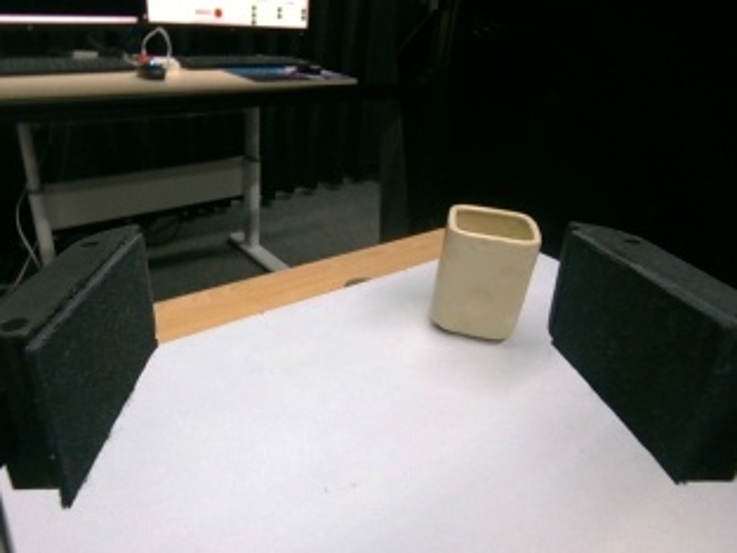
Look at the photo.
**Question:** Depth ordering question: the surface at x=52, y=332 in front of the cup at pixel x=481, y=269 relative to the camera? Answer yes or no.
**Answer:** yes

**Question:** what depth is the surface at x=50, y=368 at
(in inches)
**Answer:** 2.7

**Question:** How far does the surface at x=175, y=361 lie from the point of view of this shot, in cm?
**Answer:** 42.4

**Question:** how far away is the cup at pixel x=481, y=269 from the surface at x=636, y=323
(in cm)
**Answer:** 38.2

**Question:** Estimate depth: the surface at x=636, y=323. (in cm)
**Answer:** 8.9

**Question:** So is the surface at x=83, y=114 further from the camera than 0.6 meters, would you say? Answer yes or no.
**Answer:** yes

